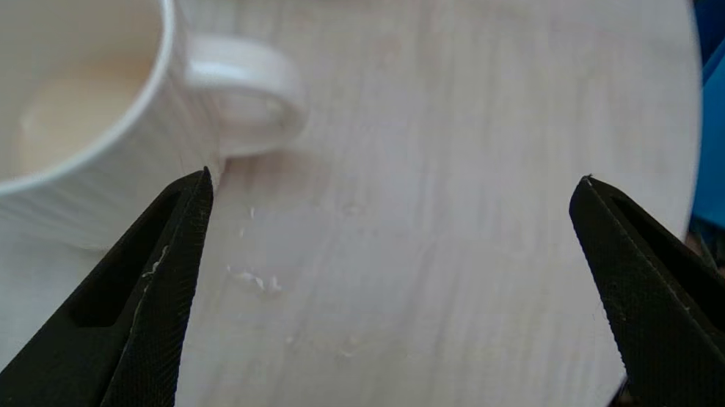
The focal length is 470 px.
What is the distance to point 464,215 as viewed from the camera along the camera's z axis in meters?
0.218

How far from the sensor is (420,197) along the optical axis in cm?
21.8

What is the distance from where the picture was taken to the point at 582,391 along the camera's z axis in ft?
0.650

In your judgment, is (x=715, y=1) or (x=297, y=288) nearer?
(x=297, y=288)

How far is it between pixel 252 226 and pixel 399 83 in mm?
98

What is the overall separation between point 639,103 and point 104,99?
25.3 cm

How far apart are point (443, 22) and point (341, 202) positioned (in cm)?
10.9

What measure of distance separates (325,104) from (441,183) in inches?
2.61

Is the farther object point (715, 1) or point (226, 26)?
point (715, 1)

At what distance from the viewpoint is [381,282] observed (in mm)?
207

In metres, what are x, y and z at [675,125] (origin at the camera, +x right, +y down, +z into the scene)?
(0.159, -0.040, 0.239)

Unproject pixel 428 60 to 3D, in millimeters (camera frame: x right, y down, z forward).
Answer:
(33, -71, 236)

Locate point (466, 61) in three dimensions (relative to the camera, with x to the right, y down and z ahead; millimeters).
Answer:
(52, -71, 237)

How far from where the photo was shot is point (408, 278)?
0.684ft

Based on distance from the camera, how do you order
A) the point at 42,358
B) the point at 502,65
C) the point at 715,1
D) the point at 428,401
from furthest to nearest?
the point at 715,1 → the point at 502,65 → the point at 428,401 → the point at 42,358

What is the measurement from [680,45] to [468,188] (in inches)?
5.82

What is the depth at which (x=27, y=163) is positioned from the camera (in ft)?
0.613

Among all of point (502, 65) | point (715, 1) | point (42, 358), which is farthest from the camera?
point (715, 1)

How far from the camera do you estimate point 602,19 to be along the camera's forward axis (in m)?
0.251

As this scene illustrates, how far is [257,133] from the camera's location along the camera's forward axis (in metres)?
0.195

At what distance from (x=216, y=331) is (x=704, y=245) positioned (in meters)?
0.553

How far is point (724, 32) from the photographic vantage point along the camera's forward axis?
17.77 inches

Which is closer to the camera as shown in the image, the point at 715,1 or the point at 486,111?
the point at 486,111
